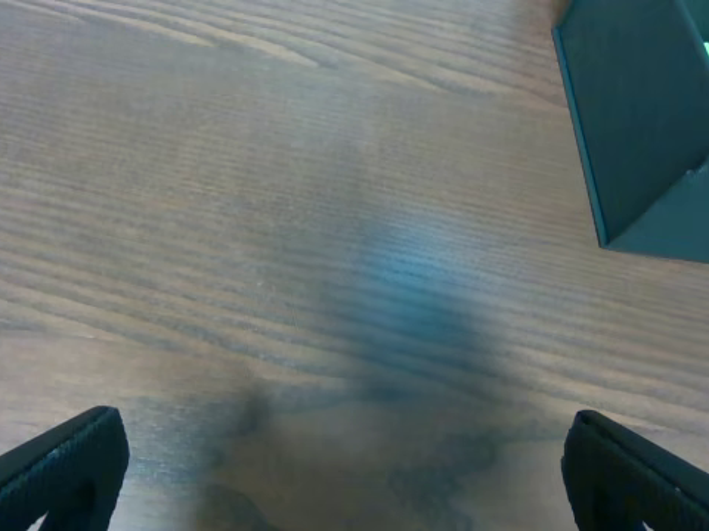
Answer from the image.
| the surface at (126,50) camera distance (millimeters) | 257 |
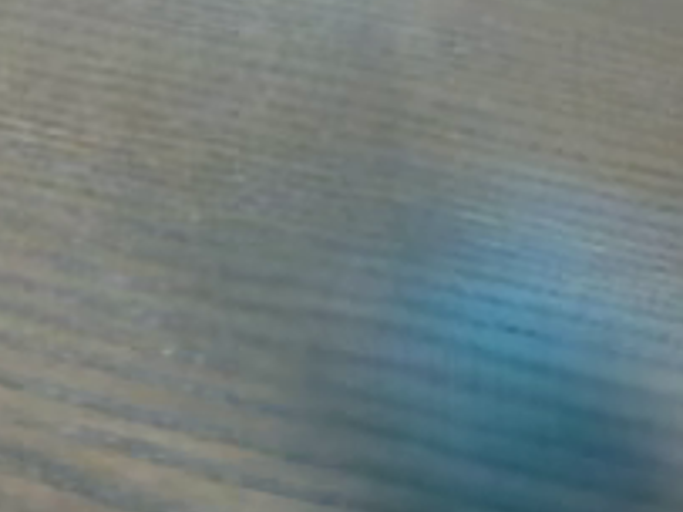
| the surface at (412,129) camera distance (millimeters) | 237 |
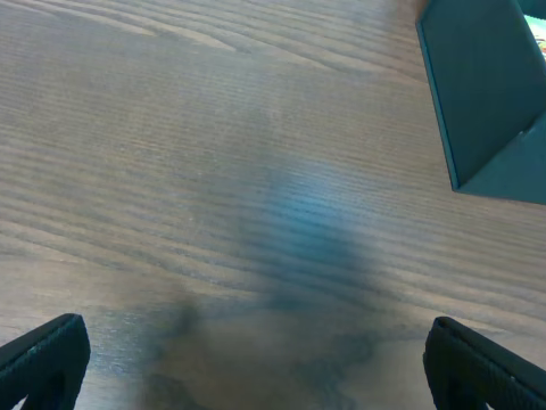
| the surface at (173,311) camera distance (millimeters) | 176 |
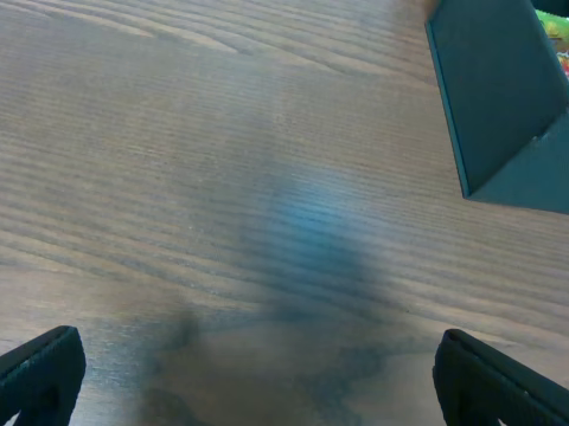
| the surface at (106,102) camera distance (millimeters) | 229 |
